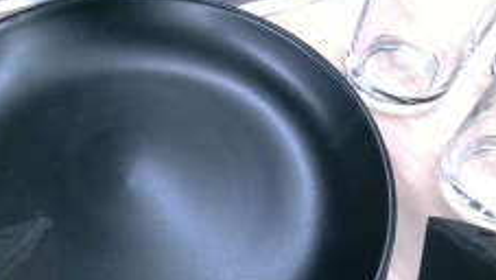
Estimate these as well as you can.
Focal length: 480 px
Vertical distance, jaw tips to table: 8.8 centimetres.
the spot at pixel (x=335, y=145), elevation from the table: 2.8 centimetres.
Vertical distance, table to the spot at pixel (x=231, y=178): 1.5 centimetres.
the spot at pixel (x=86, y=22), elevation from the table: 3.1 centimetres.
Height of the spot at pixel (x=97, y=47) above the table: 2.3 centimetres.
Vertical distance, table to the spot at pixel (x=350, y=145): 3.1 centimetres.
